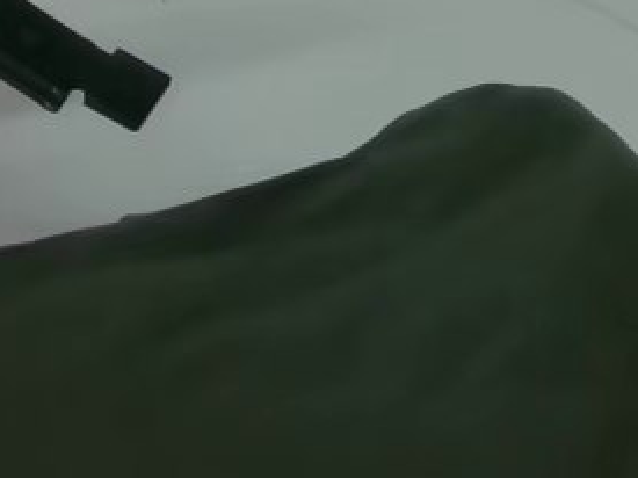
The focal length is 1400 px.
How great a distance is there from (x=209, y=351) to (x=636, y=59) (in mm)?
252

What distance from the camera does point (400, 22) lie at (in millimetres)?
613

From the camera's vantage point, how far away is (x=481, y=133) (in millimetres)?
487

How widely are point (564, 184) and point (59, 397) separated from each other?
18.2 cm

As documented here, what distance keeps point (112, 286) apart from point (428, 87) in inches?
7.00

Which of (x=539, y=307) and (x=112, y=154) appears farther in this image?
(x=112, y=154)

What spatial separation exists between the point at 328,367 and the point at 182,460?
0.048 meters

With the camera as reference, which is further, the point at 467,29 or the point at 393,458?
the point at 467,29

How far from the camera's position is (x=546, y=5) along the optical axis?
61.8cm

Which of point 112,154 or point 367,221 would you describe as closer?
point 367,221

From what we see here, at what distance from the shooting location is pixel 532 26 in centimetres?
59.8

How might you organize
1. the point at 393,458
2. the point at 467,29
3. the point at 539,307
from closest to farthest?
the point at 393,458, the point at 539,307, the point at 467,29

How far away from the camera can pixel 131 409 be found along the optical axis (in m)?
0.378

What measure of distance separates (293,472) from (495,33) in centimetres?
29.4

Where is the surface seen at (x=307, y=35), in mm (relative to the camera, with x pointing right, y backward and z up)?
(-5, -607, 88)

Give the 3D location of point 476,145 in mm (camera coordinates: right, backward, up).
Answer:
(54, -482, 32)

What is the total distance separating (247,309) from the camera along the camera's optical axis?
0.410 metres

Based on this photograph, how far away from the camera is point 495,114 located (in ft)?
1.634

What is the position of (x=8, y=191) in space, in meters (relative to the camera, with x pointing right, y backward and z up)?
(-0.108, -0.500, 0.017)

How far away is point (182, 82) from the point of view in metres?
0.571

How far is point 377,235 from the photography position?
1.427ft

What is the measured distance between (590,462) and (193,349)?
115mm

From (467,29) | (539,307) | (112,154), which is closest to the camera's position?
(539,307)
